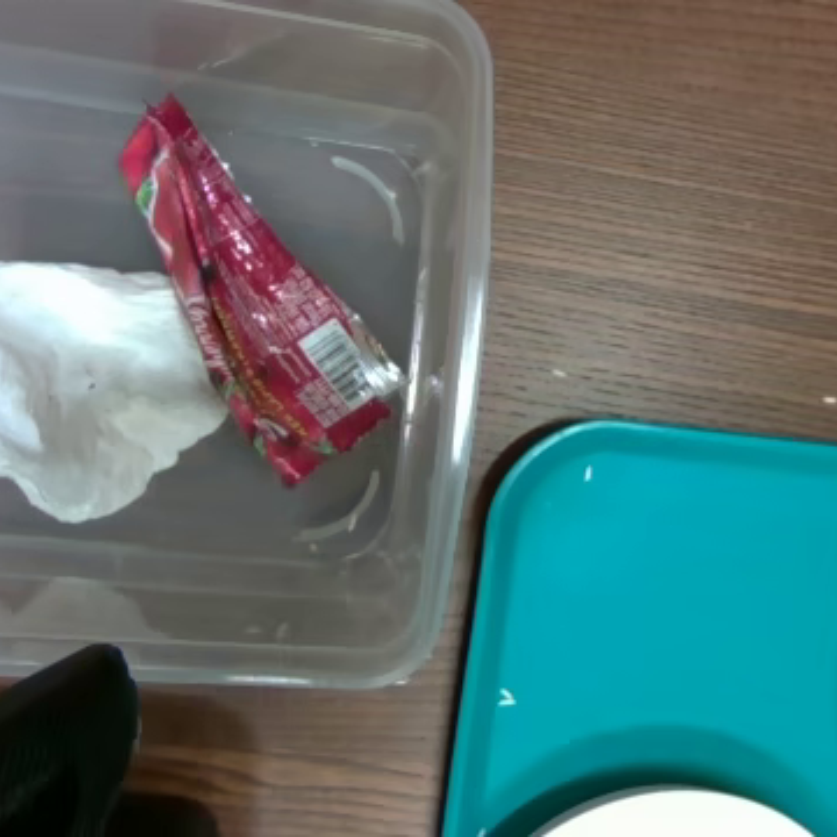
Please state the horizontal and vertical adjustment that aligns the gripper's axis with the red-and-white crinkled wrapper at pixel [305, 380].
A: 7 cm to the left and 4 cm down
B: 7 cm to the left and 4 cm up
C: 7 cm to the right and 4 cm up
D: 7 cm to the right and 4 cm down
A
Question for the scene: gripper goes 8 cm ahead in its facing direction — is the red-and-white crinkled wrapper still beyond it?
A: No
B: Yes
B
